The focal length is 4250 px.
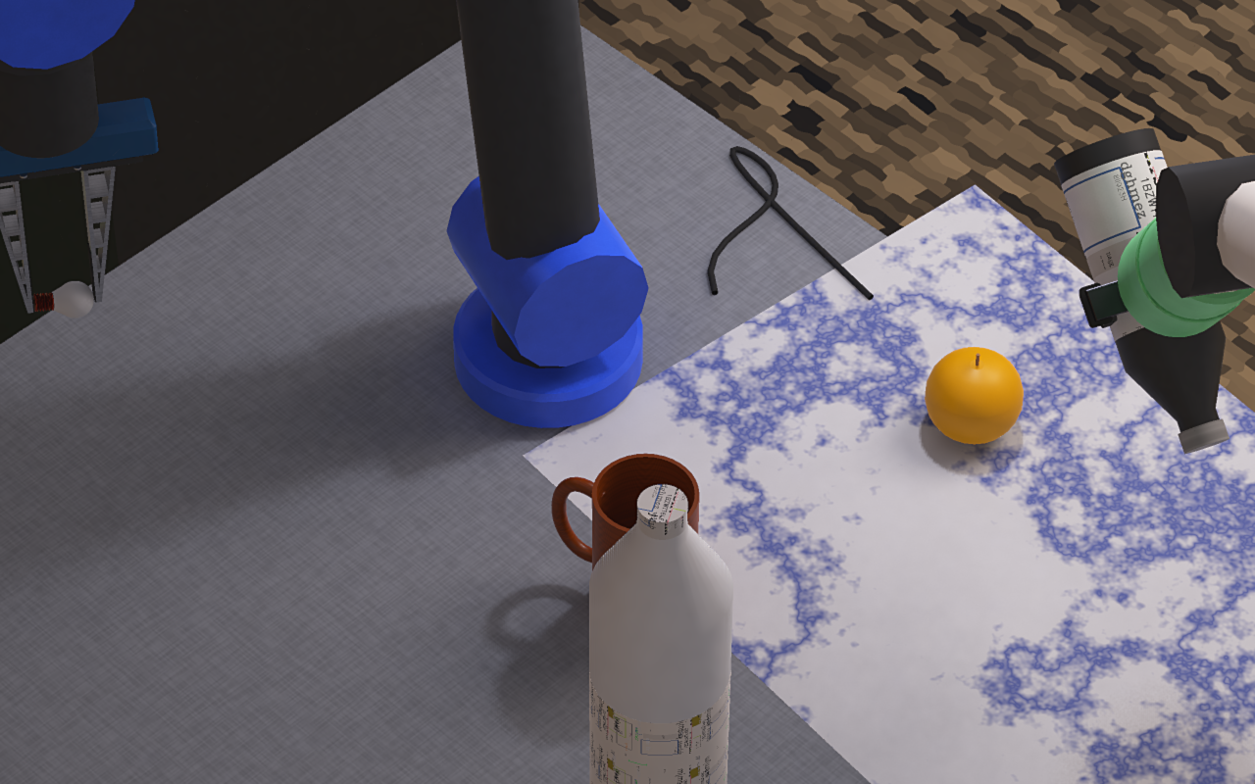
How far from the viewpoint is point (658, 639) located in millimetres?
2557

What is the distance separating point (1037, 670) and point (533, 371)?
416 mm

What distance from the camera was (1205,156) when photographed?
14.829 feet

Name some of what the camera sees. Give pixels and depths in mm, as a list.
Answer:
- bottle [660, 652]: 2564 mm

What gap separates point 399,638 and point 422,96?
1.728 feet

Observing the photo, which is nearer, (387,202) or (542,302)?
(542,302)

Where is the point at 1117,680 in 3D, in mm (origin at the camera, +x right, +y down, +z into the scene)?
(327, 193, 2837)

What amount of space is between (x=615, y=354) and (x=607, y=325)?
4.9 centimetres

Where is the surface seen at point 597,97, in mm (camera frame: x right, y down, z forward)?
(-23, -223, 3214)

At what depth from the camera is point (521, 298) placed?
2890 millimetres

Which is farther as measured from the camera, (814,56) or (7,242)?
(814,56)

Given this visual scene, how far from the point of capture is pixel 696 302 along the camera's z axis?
3.070m

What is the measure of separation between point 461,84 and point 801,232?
0.983ft

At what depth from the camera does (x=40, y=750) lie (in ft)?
9.167

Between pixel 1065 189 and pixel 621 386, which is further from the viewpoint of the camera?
pixel 621 386

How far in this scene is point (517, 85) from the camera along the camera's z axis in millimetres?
2767

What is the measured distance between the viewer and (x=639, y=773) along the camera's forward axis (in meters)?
2.655

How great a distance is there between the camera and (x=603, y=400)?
2.979 m
